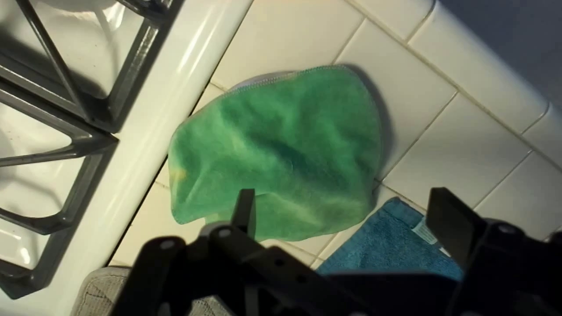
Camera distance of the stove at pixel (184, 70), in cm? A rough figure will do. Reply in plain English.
Looking through the camera, the stove at pixel (184, 70) is about 27 cm away.
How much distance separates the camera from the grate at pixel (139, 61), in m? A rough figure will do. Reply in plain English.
From the viewpoint of this photo, the grate at pixel (139, 61) is 0.27 m away.
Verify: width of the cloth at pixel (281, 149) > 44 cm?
no
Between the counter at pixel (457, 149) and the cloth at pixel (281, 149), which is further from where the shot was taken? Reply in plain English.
Between the counter at pixel (457, 149) and the cloth at pixel (281, 149), the one that lies farther from the camera is the counter.
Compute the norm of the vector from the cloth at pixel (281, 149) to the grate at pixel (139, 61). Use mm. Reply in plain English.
The distance of the cloth at pixel (281, 149) from the grate at pixel (139, 61) is about 140 mm.
